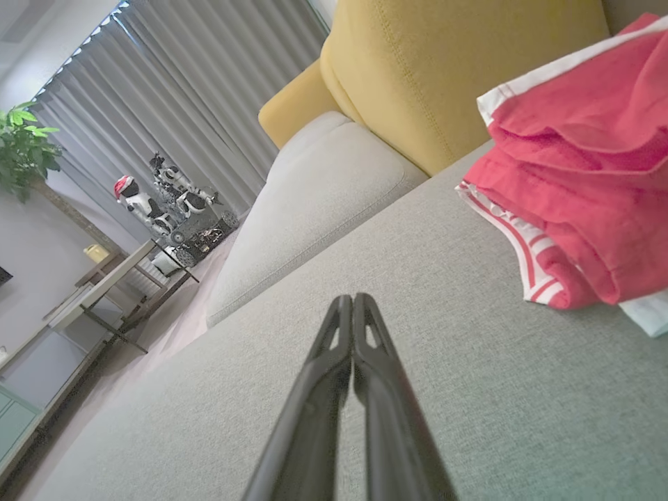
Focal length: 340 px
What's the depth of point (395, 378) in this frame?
7.0 centimeters

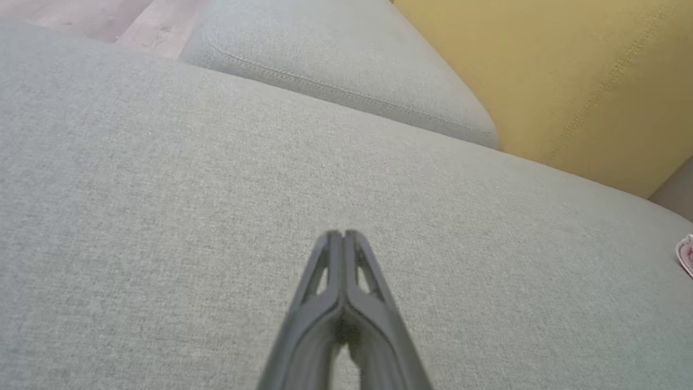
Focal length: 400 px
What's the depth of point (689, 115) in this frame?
65.4 centimeters

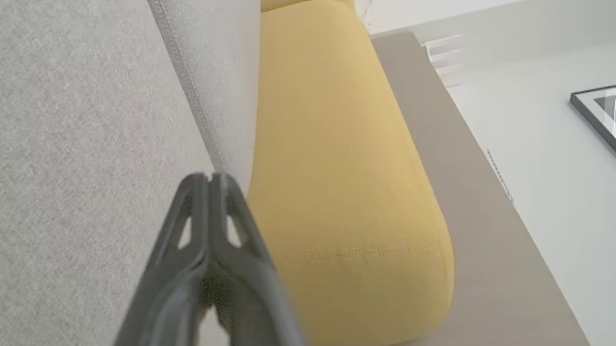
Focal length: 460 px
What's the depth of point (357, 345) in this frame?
95.6 centimeters

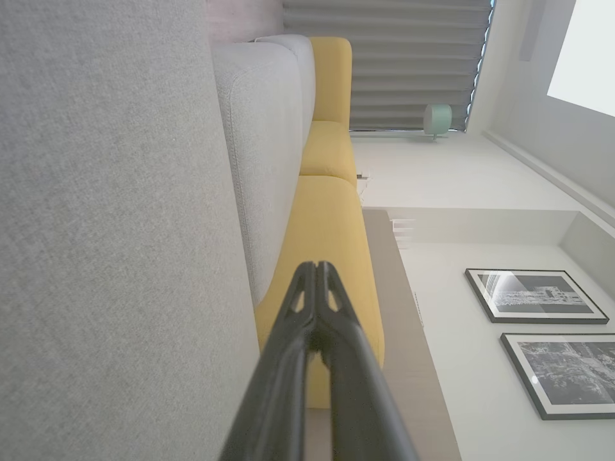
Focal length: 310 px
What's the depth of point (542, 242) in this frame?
214.2 centimeters

